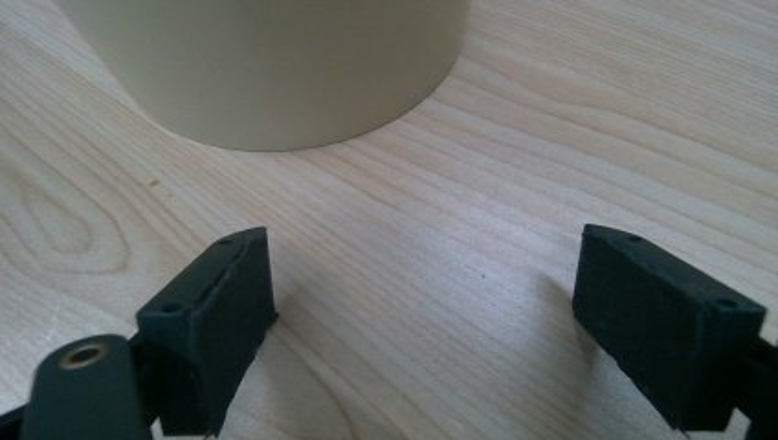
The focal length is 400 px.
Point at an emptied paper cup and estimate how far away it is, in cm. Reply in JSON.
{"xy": [261, 76], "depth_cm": 10.1}
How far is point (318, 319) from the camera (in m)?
0.101
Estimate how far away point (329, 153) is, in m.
0.127
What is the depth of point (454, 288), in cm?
10.5
